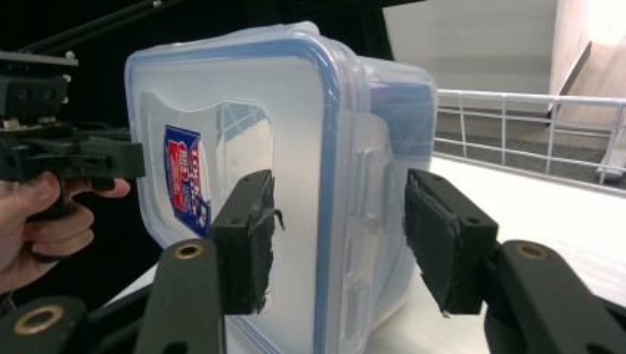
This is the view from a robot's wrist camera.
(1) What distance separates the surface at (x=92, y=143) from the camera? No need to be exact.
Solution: The image puts the surface at (x=92, y=143) at a depth of 8 inches.
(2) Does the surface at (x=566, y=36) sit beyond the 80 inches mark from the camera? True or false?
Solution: false
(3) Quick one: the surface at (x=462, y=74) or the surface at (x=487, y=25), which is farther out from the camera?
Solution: For the surface at (x=487, y=25) versus the surface at (x=462, y=74), the deeper object is the surface at (x=462, y=74).
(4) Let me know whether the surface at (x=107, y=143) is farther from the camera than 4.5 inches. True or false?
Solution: true
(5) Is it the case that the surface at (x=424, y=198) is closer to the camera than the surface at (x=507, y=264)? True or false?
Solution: false
